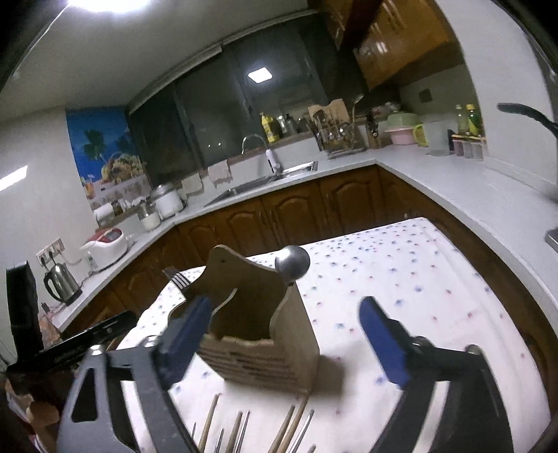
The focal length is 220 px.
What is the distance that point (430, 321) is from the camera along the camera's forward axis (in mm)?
227

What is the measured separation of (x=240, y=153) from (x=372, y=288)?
5.977ft

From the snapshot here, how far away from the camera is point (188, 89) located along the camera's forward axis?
5.321 feet

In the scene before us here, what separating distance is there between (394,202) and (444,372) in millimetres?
1014

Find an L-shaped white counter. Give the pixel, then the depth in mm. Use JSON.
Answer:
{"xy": [453, 181], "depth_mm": 464}

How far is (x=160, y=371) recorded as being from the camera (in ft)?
0.192

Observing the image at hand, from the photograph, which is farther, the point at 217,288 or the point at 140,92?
the point at 140,92

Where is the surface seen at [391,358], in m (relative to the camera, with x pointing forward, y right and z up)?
(0.071, 0.044, -0.049)

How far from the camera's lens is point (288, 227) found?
132.4 cm

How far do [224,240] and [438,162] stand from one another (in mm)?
1330

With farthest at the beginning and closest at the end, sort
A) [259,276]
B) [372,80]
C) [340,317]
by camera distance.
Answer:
[372,80], [340,317], [259,276]

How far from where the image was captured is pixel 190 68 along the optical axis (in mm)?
1461

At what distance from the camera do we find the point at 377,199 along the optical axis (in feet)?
3.766

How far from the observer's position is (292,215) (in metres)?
1.284

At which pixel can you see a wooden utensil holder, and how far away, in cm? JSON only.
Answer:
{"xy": [258, 314], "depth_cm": 23.6}

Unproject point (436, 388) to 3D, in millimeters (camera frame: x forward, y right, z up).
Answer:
(144, 166, -162)

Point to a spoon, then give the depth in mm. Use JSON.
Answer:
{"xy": [292, 267], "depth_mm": 208}

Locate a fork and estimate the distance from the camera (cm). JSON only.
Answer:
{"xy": [178, 279], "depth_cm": 24.6}

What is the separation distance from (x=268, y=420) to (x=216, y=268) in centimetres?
19.8

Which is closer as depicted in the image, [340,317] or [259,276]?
[259,276]

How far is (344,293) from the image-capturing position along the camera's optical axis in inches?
13.86
